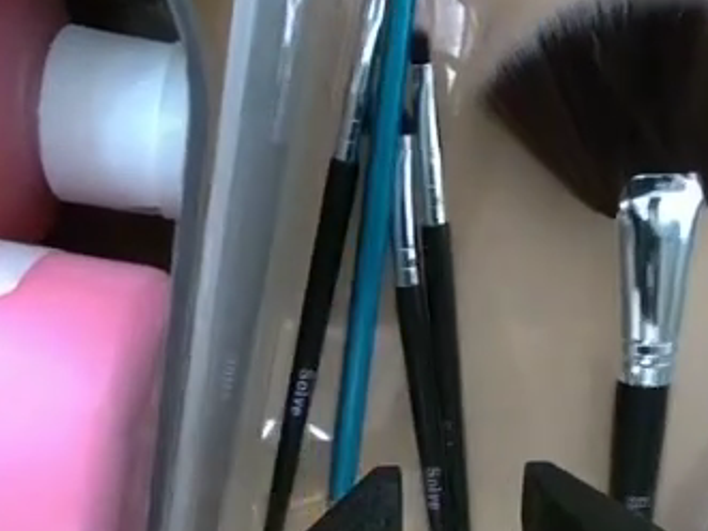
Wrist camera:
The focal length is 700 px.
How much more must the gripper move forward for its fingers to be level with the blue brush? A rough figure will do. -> About 5cm
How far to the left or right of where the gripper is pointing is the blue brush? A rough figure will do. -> 2cm to the left
